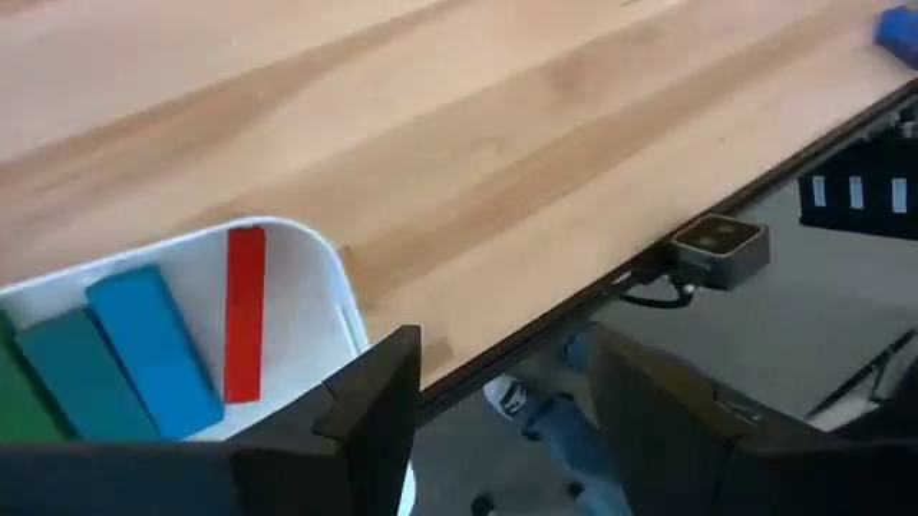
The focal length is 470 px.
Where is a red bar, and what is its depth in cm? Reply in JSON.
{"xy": [245, 316], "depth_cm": 22.3}
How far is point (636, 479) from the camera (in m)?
0.082
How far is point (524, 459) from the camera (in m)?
1.440
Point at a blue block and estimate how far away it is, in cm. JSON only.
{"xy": [151, 351], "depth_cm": 19.7}
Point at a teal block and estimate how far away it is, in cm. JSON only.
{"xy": [72, 380], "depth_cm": 18.6}
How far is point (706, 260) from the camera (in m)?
0.287
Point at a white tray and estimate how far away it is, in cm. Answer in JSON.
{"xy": [323, 287], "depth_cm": 23.6}
